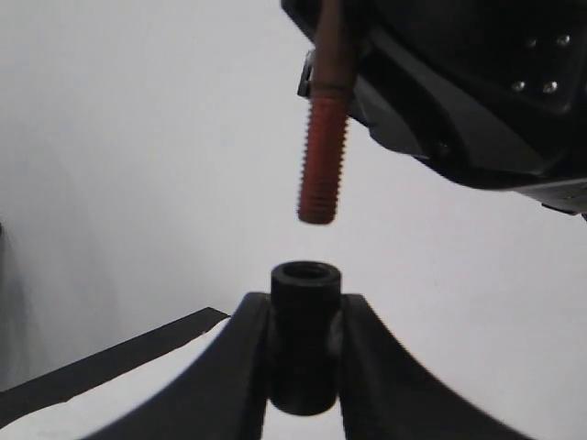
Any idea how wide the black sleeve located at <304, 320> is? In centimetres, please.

1.3 centimetres

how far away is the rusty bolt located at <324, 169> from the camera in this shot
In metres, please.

0.081 metres

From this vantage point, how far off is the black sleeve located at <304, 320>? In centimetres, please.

10.1 centimetres

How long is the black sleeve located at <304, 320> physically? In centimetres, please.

3.5 centimetres

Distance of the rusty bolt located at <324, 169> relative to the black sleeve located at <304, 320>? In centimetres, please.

3.8 centimetres

